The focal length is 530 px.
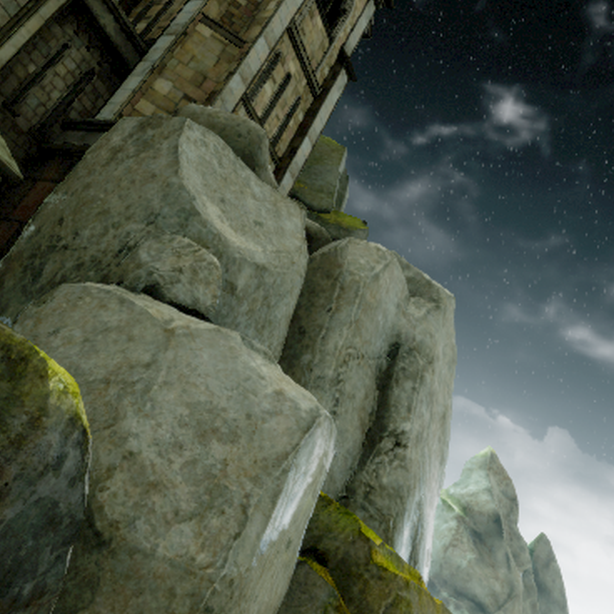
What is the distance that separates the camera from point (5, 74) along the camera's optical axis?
11470 mm

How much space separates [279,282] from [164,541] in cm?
586

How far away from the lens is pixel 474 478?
2457 inches

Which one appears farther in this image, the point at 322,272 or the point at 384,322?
the point at 384,322

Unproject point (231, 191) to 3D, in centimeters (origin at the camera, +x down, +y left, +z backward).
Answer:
(-244, 159, -1073)

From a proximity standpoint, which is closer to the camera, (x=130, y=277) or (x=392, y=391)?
(x=130, y=277)

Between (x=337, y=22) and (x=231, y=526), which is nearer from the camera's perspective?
(x=231, y=526)

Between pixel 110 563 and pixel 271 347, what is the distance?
589 cm

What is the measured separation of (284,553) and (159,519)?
83.9 inches

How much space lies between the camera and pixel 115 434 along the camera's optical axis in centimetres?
584

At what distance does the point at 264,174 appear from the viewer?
12644 mm

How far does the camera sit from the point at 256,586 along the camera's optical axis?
6015mm

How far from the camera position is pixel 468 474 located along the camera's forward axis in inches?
2495

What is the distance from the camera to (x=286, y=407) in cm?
668

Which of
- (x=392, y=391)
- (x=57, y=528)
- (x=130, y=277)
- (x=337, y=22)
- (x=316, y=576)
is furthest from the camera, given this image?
(x=337, y=22)

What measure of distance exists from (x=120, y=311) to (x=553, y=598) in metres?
70.2

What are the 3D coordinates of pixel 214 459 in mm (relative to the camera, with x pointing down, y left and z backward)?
(1602, 1022, -6033)

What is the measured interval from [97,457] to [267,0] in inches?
593

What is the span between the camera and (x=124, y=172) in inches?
381

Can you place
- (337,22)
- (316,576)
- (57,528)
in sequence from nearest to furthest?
(57,528) → (316,576) → (337,22)

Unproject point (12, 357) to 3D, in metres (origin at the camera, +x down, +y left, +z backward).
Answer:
(0.19, 1.19, -2.15)

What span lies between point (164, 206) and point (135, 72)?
6873mm

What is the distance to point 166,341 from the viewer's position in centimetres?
682
